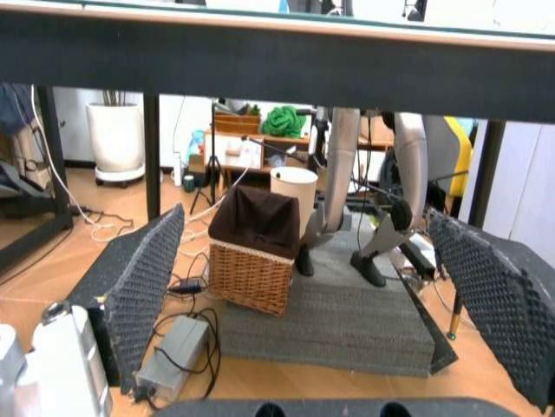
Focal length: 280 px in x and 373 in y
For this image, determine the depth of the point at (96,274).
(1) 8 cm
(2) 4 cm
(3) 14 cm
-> (1)
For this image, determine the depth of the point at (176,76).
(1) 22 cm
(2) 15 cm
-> (1)
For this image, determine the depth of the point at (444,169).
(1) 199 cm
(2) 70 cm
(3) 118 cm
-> (1)
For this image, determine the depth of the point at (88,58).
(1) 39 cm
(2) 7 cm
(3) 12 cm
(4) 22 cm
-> (4)
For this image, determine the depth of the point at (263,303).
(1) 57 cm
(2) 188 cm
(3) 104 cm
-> (3)
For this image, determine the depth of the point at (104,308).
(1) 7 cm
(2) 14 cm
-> (1)
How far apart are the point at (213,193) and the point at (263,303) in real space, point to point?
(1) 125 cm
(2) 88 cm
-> (1)
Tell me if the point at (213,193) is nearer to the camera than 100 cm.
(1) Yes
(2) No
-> (2)
